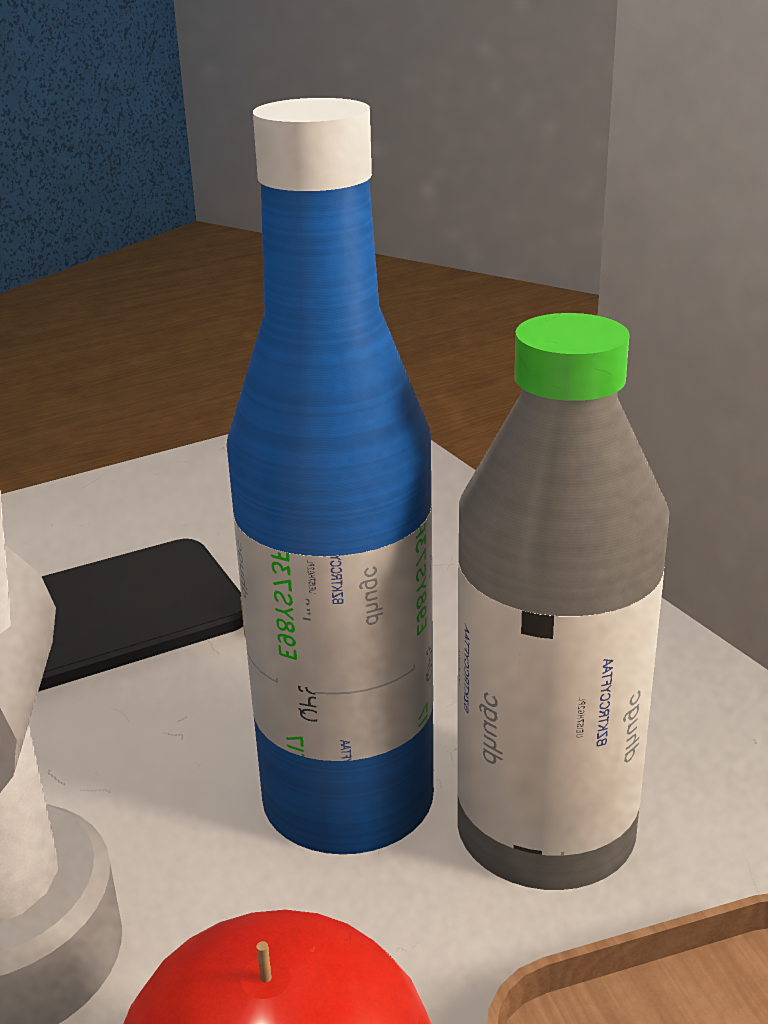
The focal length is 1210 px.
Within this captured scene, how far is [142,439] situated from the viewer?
2.610 meters

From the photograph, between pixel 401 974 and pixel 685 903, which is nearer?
pixel 401 974

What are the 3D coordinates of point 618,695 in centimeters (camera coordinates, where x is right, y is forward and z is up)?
(6.8, 35.0, -5.3)

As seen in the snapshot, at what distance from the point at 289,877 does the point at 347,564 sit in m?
0.115

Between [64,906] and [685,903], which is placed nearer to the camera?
[64,906]

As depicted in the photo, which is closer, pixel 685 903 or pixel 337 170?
pixel 337 170

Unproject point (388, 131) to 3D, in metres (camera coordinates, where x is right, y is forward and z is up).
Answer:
(0.013, 3.487, 1.093)

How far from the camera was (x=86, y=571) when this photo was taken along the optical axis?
0.541 metres

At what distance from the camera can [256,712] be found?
392mm

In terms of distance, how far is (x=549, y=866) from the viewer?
1.242 ft

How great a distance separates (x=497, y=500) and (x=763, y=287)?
40.0 cm

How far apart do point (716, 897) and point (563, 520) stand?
0.142 m

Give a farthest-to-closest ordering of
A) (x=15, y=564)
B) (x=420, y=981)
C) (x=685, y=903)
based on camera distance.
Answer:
(x=685, y=903) → (x=420, y=981) → (x=15, y=564)

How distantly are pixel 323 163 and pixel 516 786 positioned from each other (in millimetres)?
189

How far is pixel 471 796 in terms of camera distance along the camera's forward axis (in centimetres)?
38.5

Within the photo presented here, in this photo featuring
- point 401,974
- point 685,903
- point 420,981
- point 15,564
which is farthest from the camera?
point 685,903

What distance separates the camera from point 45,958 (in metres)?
0.328

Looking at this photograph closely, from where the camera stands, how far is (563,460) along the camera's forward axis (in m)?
0.322

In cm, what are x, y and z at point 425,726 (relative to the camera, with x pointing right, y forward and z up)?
(1.3, 39.5, -7.0)

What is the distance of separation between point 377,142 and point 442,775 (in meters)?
3.306

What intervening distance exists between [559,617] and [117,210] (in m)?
3.664

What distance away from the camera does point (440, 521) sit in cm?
58.8

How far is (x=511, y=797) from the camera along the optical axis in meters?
0.369
